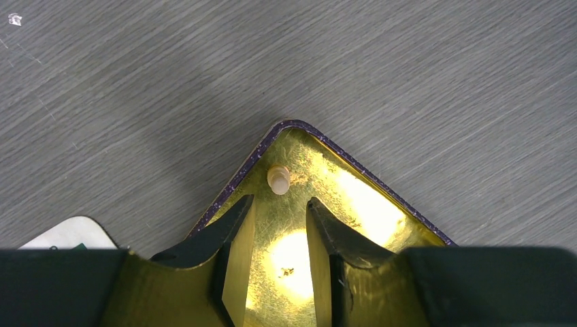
Query: What's the distance to the gold tray @ (363,200) from the camera position in centimetres? Roughly is fine. Just the number.
Result: 22
Query: Could you estimate how far the point at (429,92) is from the camera in centimetres? Roughly is fine. Just the number.
Result: 21
Query: Does the gap between the lens and the point at (125,118) exceed 9.8 cm? True or false?
Result: true
